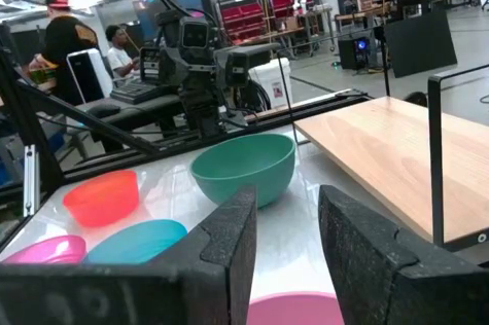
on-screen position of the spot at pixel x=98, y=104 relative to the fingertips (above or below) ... Above.
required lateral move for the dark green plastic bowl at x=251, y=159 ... Left.
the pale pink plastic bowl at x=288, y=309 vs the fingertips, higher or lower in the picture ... Lower.
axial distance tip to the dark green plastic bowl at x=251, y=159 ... 415 mm.
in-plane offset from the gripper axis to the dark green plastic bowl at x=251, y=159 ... 20 mm to the left, 168 mm down.
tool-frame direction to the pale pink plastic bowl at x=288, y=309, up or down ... Down.
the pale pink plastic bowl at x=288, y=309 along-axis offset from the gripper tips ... 80 mm.
